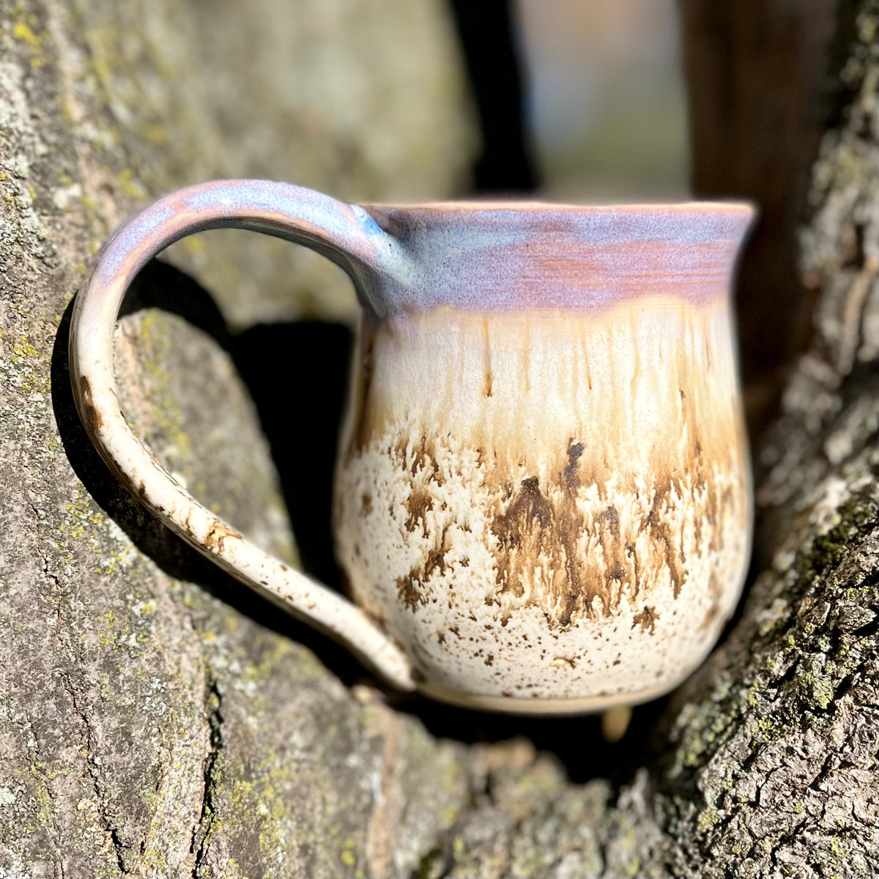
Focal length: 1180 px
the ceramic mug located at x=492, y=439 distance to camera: 23.5 cm.
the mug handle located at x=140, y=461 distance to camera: 22.6 cm.
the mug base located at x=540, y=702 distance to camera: 25.3 cm.
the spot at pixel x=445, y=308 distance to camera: 23.6 cm.
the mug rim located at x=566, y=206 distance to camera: 22.4 cm.
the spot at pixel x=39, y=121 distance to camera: 25.1 cm.
